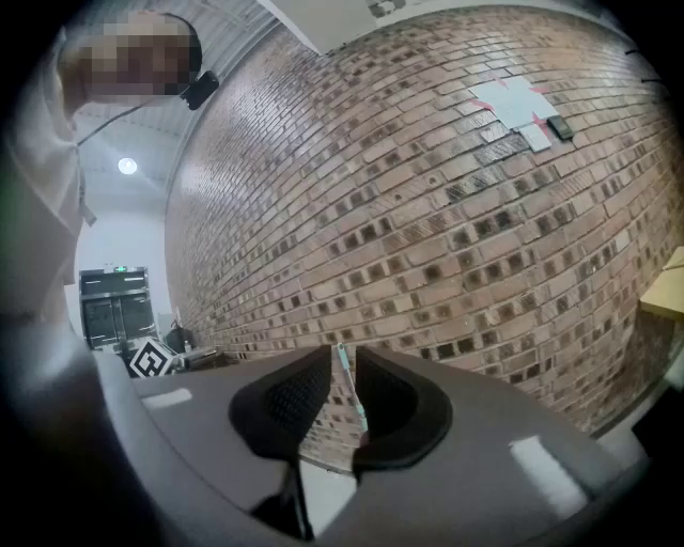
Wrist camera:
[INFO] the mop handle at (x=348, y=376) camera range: 563 millimetres.
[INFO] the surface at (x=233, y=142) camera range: 958 millimetres.
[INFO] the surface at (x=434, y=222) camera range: 408 millimetres.
